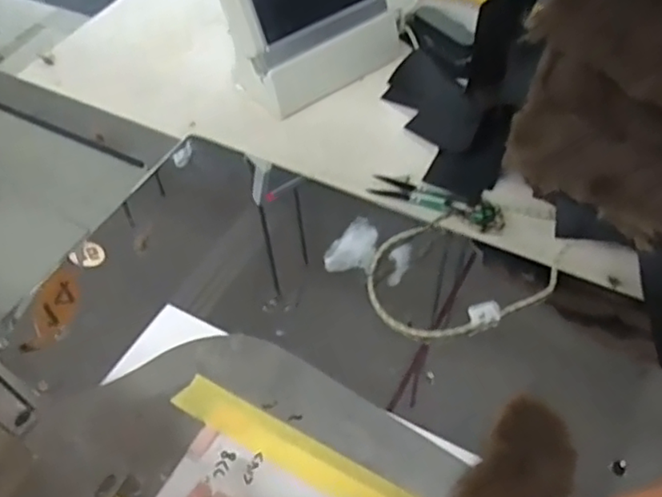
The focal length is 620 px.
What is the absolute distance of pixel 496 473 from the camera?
32.6cm

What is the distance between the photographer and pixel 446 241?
1.582 ft

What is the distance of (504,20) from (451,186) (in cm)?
13.9

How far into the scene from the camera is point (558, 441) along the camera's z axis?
1.123 feet

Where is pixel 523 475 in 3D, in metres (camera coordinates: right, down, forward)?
(0.101, 0.119, 0.325)

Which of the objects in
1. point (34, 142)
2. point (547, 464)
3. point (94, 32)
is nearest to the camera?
point (547, 464)

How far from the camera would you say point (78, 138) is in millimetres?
569

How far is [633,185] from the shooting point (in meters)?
0.404

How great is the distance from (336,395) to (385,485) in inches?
2.46

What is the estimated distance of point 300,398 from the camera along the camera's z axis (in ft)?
1.289

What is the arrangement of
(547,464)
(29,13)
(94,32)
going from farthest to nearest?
(29,13), (94,32), (547,464)

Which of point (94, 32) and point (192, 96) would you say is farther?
point (94, 32)

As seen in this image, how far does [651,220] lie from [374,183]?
0.707 ft

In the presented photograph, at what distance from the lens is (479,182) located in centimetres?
52.4

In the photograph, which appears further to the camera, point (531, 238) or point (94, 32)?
point (94, 32)

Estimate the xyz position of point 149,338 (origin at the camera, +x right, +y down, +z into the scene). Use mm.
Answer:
(-125, 62, 428)

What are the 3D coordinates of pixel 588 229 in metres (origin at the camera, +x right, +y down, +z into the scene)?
(0.183, -0.013, 0.441)

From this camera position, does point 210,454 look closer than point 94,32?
Yes

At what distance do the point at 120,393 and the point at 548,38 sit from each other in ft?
1.192

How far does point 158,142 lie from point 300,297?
233 millimetres

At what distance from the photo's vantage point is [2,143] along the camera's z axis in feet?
1.854

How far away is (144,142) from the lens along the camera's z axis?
1.881ft

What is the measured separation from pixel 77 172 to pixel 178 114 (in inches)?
4.48
